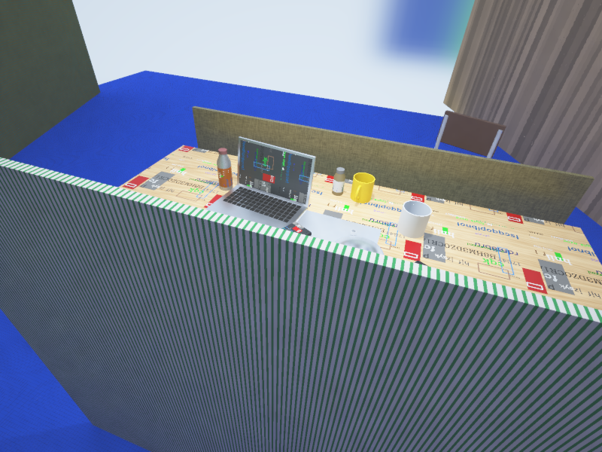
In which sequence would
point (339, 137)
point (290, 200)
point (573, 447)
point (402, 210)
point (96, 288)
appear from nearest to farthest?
1. point (573, 447)
2. point (96, 288)
3. point (402, 210)
4. point (290, 200)
5. point (339, 137)

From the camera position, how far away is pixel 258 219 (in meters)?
1.109

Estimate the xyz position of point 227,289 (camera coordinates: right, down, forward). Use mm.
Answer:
(-119, 103, 535)

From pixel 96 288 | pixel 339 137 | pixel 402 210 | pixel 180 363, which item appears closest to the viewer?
pixel 96 288

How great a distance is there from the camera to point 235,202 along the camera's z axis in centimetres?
118.1

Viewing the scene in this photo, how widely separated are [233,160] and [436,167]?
86.4 centimetres

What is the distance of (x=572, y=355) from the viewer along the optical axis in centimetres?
38.7

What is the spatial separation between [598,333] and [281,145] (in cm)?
134.1

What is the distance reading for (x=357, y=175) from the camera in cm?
125.1

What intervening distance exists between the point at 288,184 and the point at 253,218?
18.1 centimetres

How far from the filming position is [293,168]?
45.03 inches

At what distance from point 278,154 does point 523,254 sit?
0.869 meters

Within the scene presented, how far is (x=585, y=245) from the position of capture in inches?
43.71

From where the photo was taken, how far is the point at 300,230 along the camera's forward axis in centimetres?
96.3

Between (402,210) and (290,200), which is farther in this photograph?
(290,200)

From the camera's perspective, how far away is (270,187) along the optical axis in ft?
3.988

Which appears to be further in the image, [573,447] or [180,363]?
[180,363]

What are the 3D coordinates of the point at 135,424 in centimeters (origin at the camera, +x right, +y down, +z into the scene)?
(-60.6, 72.4, 120.4)

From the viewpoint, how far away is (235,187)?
125.9cm

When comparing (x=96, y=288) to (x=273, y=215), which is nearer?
(x=96, y=288)

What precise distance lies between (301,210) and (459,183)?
0.699 metres

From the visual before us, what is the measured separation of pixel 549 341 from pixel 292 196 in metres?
0.900

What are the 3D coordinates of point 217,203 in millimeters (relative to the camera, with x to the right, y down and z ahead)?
(-296, -82, 1173)
